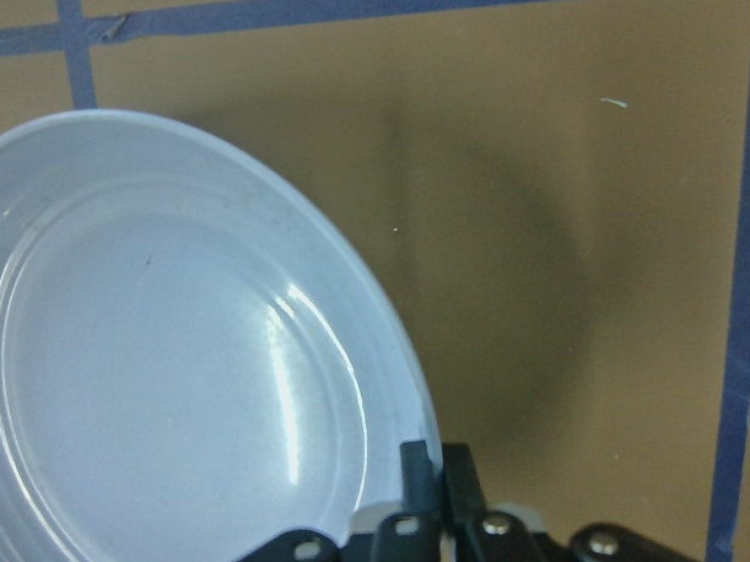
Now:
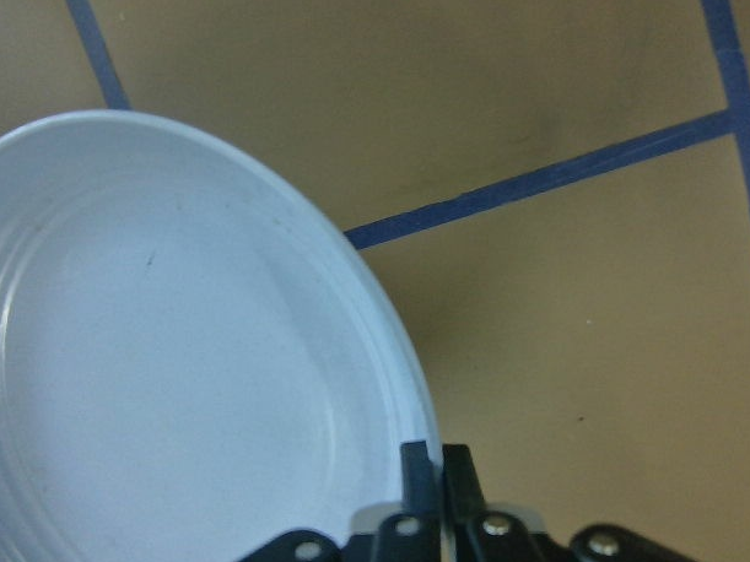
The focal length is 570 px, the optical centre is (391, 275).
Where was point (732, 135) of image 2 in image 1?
[58, 52]
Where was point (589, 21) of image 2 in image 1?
out of view
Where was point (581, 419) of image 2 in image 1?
out of view
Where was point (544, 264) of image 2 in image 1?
out of view
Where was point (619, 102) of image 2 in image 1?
out of view
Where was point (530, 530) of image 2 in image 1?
on the gripper
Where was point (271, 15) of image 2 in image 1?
out of view
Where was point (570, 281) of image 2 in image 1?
out of view
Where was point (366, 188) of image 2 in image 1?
out of view
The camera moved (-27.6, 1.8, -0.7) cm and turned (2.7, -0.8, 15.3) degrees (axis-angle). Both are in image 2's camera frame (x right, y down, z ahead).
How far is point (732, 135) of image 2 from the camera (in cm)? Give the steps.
Match in image 1: (58, 52)
Lens distortion: small
With the camera's turn undone = (58, 52) rotated by (-2.7, 0.8, -15.3) degrees = (30, 176)
Shift in x = 30 - 732 = -702 px
Pixels from centre = 30 - 391 = -361 px
Depth = (focal length * move right - pixels from centre * move ahead) / shift = (570 * (-27.6) - (-361) * (-0.7)) / (-702) = (-15732 - 252.7) / (-702) = -15984.7 / (-702) = 22.8 cm
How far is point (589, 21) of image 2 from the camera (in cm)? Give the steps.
Match in image 1: out of view, so can't triangulate
Estimated depth ≈ 22.3 cm
